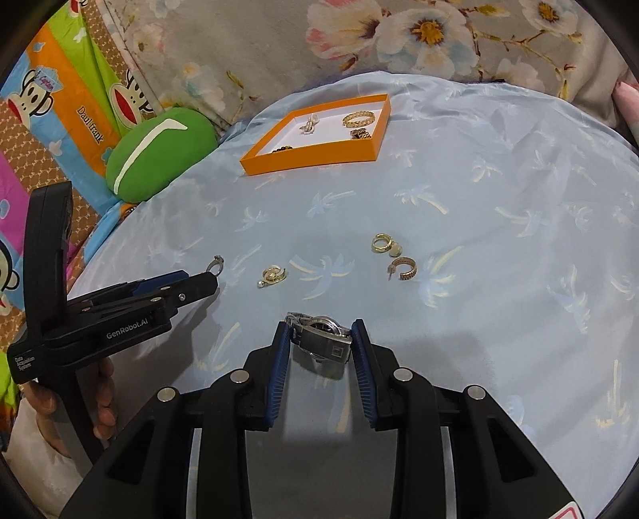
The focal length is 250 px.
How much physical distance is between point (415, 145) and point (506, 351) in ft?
0.89

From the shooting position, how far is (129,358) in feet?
0.57

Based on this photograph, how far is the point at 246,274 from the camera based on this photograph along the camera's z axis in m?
0.20

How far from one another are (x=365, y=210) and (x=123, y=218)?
662 mm

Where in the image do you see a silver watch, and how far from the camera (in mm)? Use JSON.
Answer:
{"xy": [321, 339], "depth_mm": 109}

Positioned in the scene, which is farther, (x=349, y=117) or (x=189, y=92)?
(x=189, y=92)

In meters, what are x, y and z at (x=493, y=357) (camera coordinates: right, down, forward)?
(0.090, 0.046, 0.100)

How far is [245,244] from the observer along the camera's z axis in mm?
228

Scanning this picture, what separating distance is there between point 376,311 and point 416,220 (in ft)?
0.29

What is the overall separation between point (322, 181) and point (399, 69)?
392 mm

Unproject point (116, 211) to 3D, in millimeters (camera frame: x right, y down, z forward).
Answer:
(-560, -157, 492)

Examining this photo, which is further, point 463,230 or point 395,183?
point 395,183

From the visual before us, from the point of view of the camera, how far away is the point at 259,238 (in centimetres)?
22.8

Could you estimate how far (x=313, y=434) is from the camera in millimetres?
104

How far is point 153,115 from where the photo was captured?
549mm

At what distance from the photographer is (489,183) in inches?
7.44

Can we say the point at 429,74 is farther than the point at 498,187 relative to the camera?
Yes

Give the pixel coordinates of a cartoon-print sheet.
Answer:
(48, 119)

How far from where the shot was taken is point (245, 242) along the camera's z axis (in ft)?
0.76
